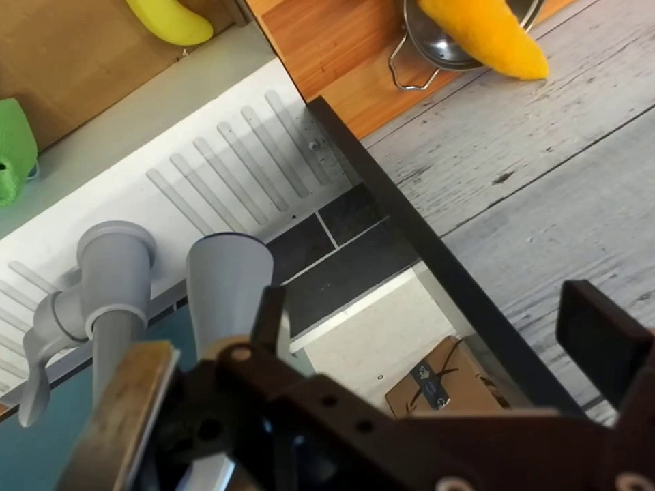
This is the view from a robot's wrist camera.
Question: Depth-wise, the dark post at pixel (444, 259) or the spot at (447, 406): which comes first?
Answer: The dark post at pixel (444, 259).

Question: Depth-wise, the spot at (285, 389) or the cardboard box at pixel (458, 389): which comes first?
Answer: The spot at (285, 389).

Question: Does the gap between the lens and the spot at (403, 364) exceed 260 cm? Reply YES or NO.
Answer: NO.

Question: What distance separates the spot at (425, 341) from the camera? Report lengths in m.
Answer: 1.551 m.

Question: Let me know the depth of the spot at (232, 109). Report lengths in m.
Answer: 0.320 m.

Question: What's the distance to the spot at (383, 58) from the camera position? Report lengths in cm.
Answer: 31.9 cm.

